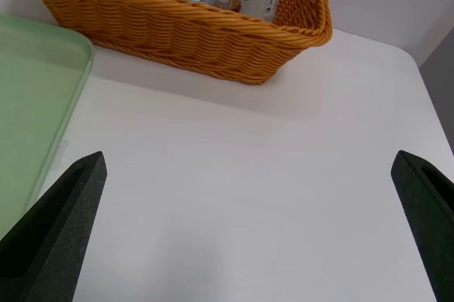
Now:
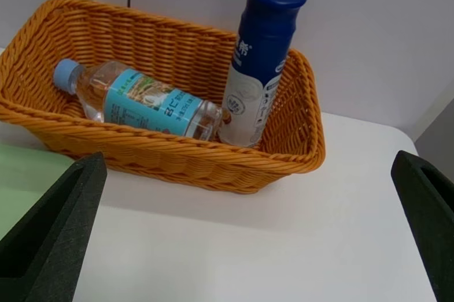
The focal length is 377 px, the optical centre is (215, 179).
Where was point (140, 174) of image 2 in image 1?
[150, 59]
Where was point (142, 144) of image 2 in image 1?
[155, 4]
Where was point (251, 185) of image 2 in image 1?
[258, 72]
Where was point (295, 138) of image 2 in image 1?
[303, 26]
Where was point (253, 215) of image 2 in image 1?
[258, 103]
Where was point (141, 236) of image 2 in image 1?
[150, 108]
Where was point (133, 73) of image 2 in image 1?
out of view
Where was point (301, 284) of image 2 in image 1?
[302, 162]
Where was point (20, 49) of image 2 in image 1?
out of view
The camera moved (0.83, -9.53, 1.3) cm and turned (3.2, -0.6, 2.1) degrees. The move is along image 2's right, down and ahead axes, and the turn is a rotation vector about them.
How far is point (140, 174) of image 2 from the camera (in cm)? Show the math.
Same point in image 1: (150, 59)
Lens distortion: small
Corrected for the turn = (150, 59) rotated by (-3.2, 0.6, -2.1) degrees = (151, 84)
Shift in y = 84 − 174 = -90 px
Pixels from centre = 84 − 179 = -95 px
Depth = (focal length × move down − pixels from centre × move ahead) ÷ shift = (377 × (-9.53) − (-95) × 1.3) ÷ (-90) = (-3592.81 − (-123.5)) ÷ (-90) = -3469.31 ÷ (-90) = 38.5 cm
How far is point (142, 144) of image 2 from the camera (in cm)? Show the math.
Same point in image 1: (155, 4)
Lens distortion: small
Corrected for the turn = (155, 4) rotated by (-3.2, 0.6, -2.1) degrees = (155, 31)
Shift in y = 31 − 144 = -113 px
Pixels from centre = 31 − 179 = -148 px
Depth = (focal length × move down − pixels from centre × move ahead) ÷ shift = (377 × (-9.53) − (-148) × 1.3) ÷ (-113) = (-3592.81 − (-192.4)) ÷ (-113) = -3400.41 ÷ (-113) = 30.1 cm
